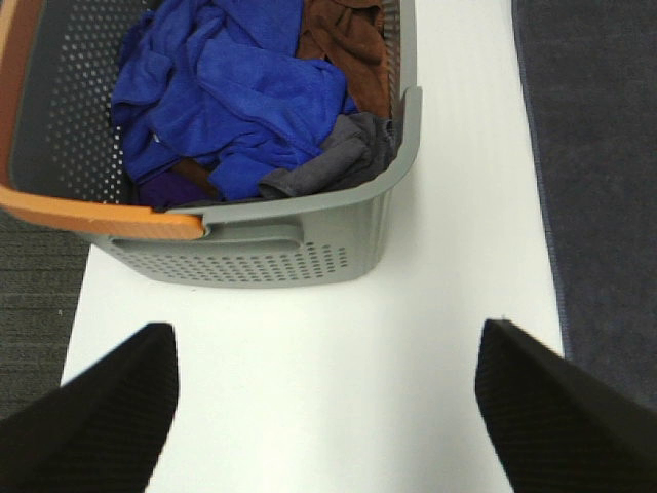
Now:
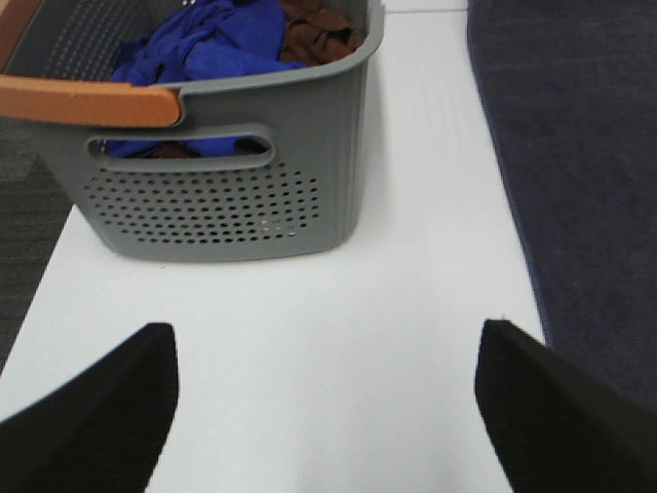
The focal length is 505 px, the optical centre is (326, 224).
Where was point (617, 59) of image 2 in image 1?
out of view
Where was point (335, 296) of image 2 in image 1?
[359, 331]
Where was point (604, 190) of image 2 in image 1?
[644, 215]
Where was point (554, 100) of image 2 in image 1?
[607, 91]
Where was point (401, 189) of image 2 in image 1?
[430, 206]
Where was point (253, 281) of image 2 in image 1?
[280, 311]
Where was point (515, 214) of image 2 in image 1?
[547, 241]
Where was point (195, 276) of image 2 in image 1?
[224, 303]
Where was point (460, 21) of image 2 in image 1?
out of view
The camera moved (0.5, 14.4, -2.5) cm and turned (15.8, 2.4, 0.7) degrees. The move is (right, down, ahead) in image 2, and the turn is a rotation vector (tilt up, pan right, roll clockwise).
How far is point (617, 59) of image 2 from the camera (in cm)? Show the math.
Same point in image 1: out of view, so can't triangulate
Depth by eye ≈ 59.6 cm
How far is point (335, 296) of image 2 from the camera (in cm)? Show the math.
Same point in image 1: (359, 331)
Lens distortion: small
Corrected for the turn = (359, 331) rotated by (-15.8, -2.4, -0.7) degrees = (342, 489)
Disparity in y = 489 - 296 = 193 px
Pixels from centre = 489 - 224 = 265 px
Depth = (focal length · move down - pixels from centre · move ahead) / disparity = (505 · 14.4 - 265 · (-2.5)) / 193 = (7272 - (-662.5)) / 193 = 7934.5 / 193 = 41.1 cm
